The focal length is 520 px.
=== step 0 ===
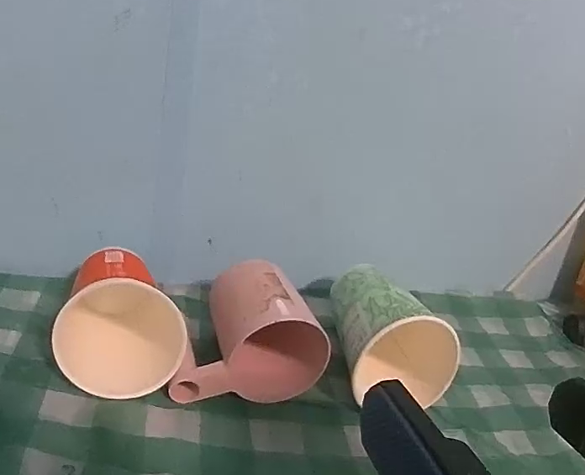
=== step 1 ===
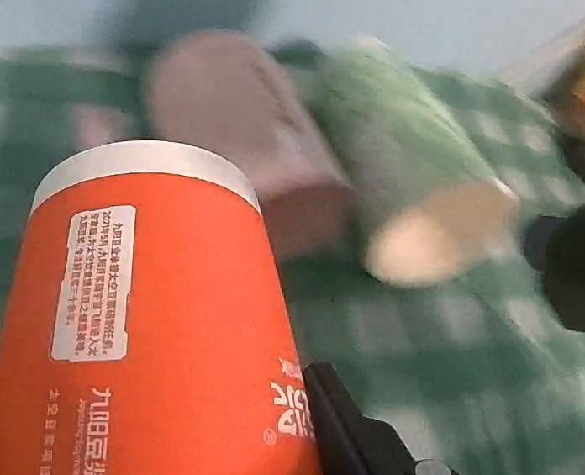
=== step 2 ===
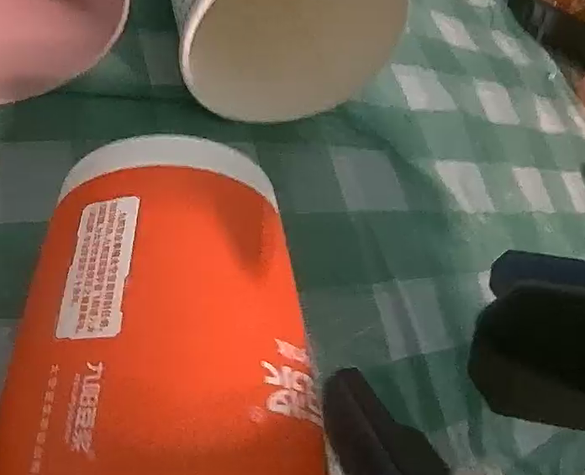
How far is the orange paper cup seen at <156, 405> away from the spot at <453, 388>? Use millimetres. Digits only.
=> 158
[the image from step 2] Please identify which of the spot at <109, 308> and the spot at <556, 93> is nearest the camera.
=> spot at <109, 308>
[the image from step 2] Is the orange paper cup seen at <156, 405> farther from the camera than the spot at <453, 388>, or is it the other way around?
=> spot at <453, 388>
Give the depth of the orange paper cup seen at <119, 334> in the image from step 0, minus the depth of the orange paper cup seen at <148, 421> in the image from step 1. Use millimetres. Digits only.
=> 269
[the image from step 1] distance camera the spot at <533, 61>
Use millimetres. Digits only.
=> 477
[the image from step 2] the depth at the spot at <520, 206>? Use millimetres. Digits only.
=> 275
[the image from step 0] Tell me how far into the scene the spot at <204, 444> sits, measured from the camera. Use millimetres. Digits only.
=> 311
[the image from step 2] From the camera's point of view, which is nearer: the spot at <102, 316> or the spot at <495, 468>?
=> spot at <102, 316>
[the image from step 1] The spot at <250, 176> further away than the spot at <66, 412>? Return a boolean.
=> True
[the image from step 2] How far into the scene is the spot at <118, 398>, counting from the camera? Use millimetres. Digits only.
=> 77
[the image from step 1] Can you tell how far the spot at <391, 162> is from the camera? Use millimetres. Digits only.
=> 251
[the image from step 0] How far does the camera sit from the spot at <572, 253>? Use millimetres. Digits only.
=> 619
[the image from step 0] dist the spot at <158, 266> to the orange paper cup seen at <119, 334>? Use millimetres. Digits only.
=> 134
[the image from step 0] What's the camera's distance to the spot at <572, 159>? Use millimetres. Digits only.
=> 559
